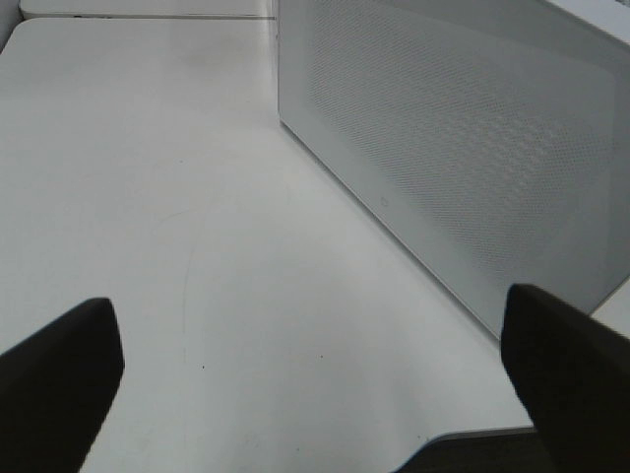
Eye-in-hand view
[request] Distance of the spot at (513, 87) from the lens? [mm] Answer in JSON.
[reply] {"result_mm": 271}
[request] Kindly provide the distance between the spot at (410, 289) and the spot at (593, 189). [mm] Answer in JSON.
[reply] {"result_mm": 188}
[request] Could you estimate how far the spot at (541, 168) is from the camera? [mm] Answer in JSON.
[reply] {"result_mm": 276}
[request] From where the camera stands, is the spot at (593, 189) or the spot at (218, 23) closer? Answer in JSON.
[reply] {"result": "spot at (593, 189)"}
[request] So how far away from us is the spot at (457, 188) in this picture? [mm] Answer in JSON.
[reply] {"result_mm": 343}
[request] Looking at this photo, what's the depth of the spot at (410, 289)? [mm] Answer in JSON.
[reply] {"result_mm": 414}
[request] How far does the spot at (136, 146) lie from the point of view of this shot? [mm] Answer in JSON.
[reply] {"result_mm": 516}
